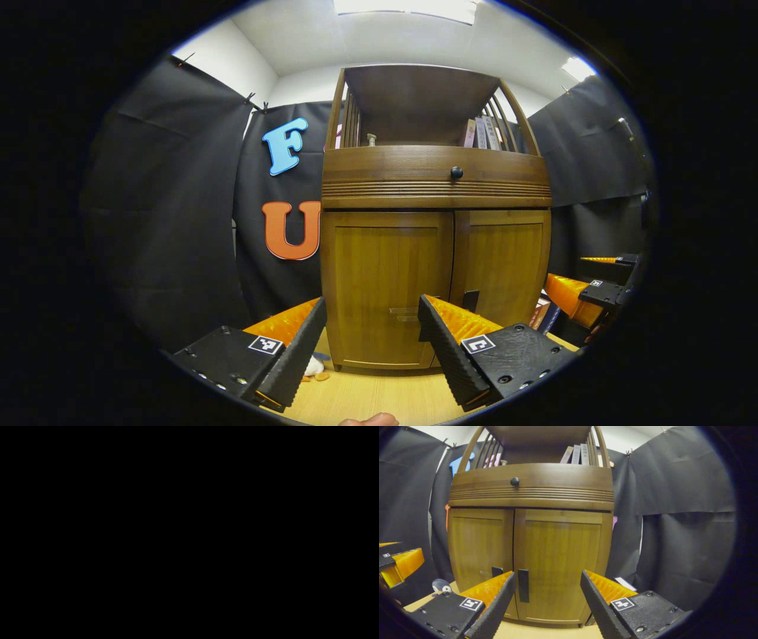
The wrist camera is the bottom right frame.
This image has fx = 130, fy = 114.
Question: Looking at this photo, what's the depth of the shoe cabinet seen at (531, 492)?
Answer: About 12 inches

Question: does point (609, 491) exceed 20 inches in distance from the camera
Yes or no?
Answer: No

Question: Is point (614, 551) in front of point (492, 595), as seen from the camera? Yes or no?
Answer: No

Question: Is the gap between the camera and point (566, 467) smaller than 5 inches? Yes or no?
Answer: No

Question: I'd like the distance from the camera to point (591, 528).
Answer: About 13 inches

Question: Camera-wise, point (555, 516) or point (450, 580), which is closer?
Answer: Point (555, 516)

